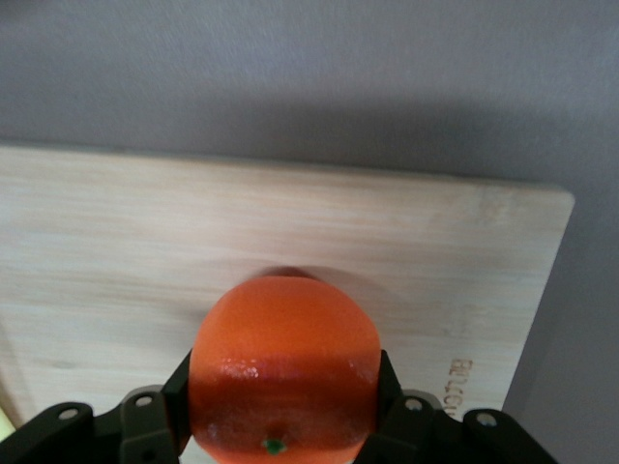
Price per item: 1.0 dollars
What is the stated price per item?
1.0 dollars

quick q: the orange at pixel (285, 371) farther from cam than point (58, 201)?
no

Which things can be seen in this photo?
Orange fruit, wooden board, black gripper, grey surface

The board at pixel (117, 243) is how far from the orange at pixel (285, 371), in centimetres? Digits only.
9.6

Is the board at pixel (117, 243) in excess of 6.9 cm from the lens?
yes

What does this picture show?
A black gripper holds a round orange fruit over a pale wooden board on a grey surface.

